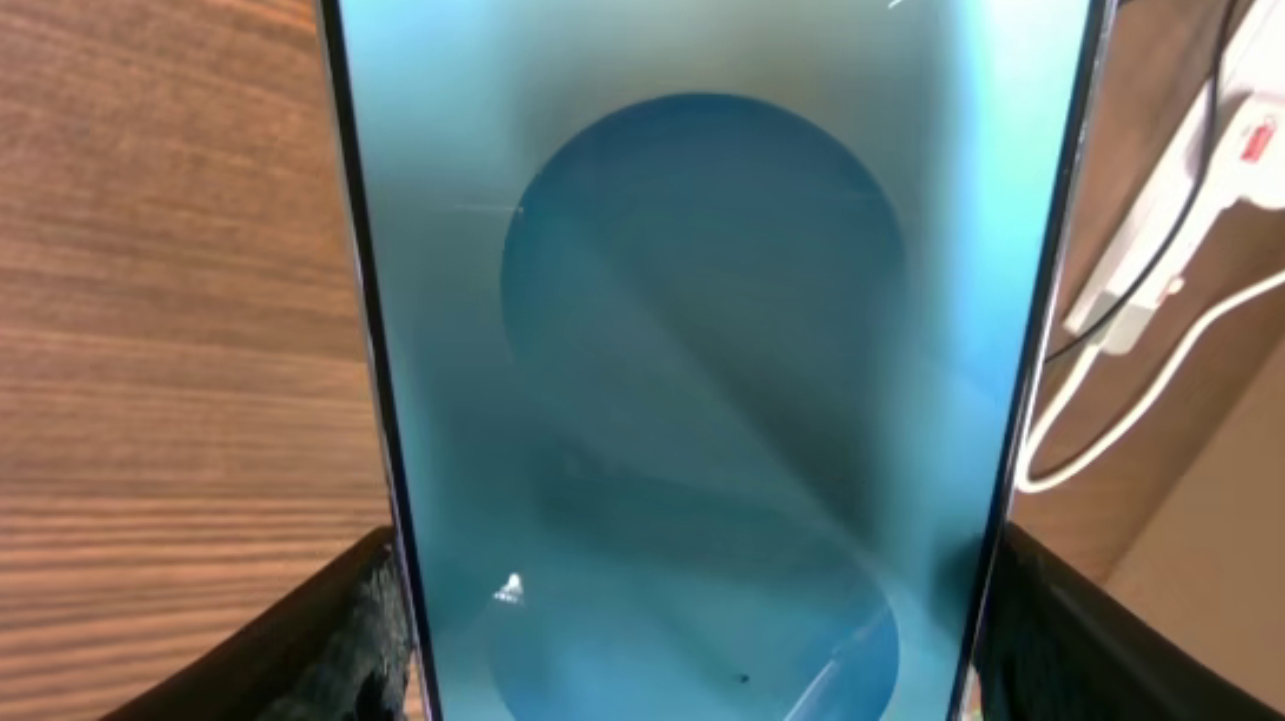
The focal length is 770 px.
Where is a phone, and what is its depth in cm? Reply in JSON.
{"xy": [710, 86], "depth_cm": 7.1}
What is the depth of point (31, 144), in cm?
14.7
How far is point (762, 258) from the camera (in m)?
0.08
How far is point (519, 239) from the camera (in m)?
0.08
